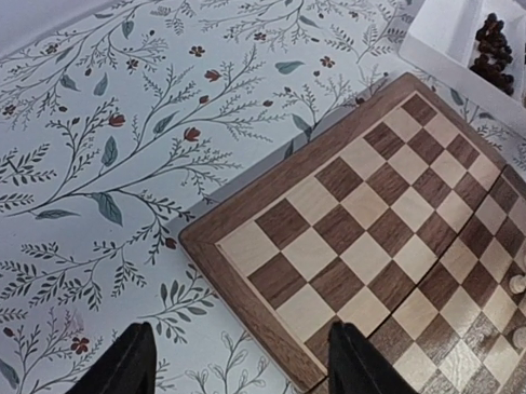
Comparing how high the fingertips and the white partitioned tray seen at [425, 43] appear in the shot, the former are lower.
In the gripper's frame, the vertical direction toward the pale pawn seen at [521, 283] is down.
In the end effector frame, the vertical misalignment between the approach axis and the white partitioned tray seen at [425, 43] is 4.2 centimeters up.
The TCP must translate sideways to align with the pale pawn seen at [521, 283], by 23.0 centimeters to the right.
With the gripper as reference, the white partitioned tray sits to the right.
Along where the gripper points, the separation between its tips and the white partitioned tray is 32.3 centimeters.
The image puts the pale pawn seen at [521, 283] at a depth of 23.0 centimeters.
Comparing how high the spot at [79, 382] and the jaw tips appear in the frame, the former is lower.
